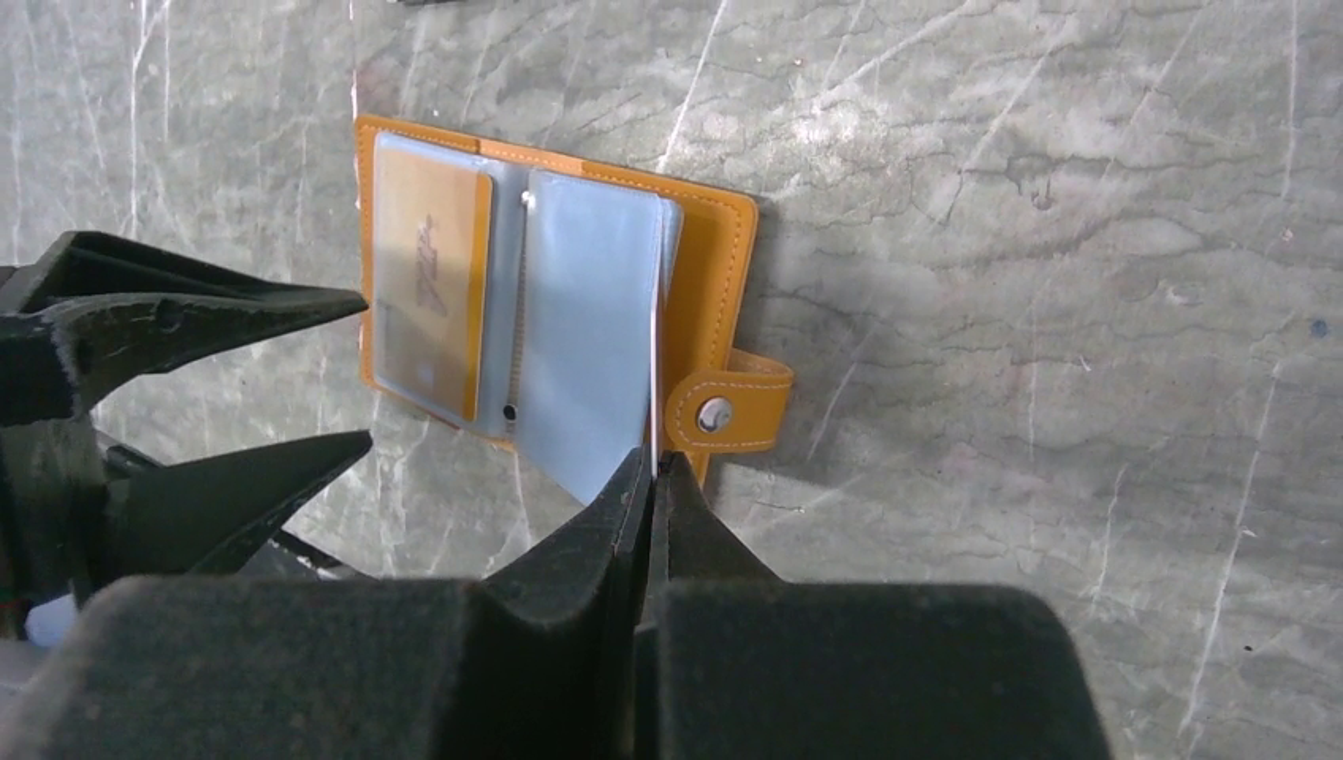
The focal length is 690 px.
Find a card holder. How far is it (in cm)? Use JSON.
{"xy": [618, 244], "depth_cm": 18.8}
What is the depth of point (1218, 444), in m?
0.143
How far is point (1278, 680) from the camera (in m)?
0.148
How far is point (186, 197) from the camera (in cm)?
32.6
